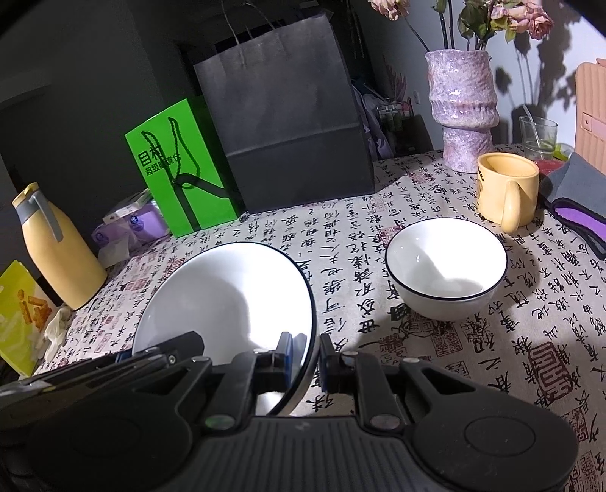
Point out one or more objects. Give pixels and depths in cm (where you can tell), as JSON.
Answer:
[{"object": "black paper bag", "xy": [288, 129], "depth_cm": 44.3}, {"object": "calligraphy tablecloth", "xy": [530, 341], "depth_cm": 19.5}, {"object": "green bag", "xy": [178, 167], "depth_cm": 48.6}, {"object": "yellow jug", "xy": [57, 250]}, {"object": "purple vase", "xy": [464, 110], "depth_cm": 37.8}, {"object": "yellow mug", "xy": [506, 191], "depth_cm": 27.2}]

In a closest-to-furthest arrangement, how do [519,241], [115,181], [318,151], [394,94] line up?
[519,241] < [318,151] < [394,94] < [115,181]

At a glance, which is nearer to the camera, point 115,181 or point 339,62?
point 339,62

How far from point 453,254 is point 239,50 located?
46.5 cm

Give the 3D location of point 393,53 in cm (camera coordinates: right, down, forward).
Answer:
(68.3, -167.4, 157.4)

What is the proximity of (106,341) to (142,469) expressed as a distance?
47.4 centimetres

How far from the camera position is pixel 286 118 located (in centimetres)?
43.0

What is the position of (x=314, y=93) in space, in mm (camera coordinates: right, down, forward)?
(18, -294, 393)

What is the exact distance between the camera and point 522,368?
18.1cm

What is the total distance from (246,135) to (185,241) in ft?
0.89

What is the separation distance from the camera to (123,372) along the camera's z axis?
0.08 meters

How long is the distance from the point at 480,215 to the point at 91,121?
3459 mm

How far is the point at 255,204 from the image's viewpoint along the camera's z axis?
55.9 centimetres

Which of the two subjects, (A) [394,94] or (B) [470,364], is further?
(A) [394,94]

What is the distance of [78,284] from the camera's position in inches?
19.96

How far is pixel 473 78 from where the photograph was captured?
331 mm

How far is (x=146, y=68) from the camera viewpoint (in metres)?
1.88

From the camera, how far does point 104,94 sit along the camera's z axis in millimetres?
1921
